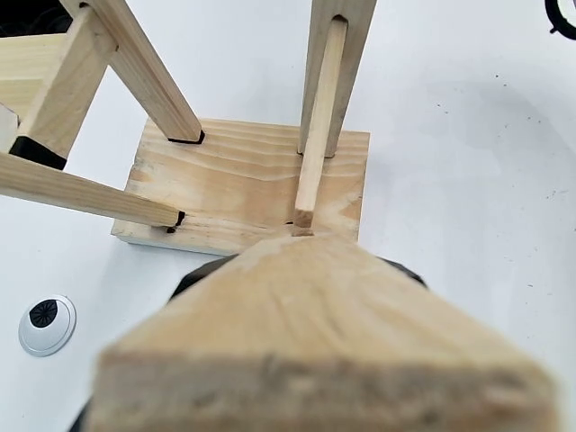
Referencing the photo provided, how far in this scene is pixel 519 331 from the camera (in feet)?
0.782

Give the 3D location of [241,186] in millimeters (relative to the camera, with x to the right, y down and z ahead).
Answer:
(-50, -46, 246)

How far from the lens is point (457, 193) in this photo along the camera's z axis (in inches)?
10.88

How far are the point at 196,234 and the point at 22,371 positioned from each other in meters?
0.210

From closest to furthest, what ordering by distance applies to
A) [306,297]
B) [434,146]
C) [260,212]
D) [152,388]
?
[152,388] < [306,297] < [260,212] < [434,146]

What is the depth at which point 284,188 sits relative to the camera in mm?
248

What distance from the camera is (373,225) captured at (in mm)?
271

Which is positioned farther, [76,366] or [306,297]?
[76,366]

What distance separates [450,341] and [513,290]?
0.253 m

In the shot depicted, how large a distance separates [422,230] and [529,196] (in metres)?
0.114

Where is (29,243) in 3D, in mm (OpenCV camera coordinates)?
(-283, 6, 286)

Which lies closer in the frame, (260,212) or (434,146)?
(260,212)

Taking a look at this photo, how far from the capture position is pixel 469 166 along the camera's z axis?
28.4cm

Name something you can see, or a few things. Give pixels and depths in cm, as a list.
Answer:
- seat board [244,184]: 24.7 cm

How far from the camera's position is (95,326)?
258 millimetres

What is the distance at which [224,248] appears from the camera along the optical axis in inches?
9.06

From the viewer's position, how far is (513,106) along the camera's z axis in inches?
11.94

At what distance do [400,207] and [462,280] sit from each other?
3.45 inches
